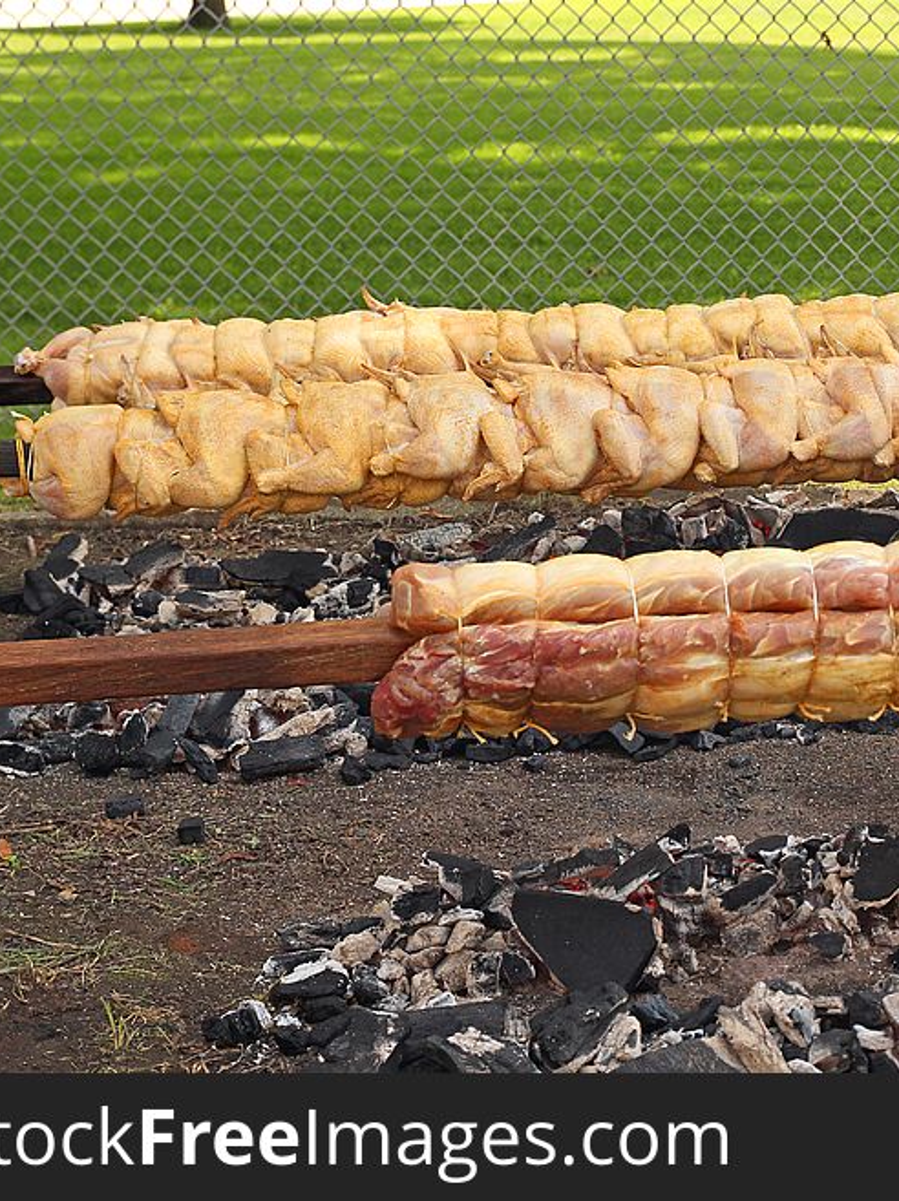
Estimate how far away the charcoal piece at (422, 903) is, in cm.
415.2
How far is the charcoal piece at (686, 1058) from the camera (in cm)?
347.5
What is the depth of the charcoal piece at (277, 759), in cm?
506.2
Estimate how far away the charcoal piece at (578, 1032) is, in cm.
364.6
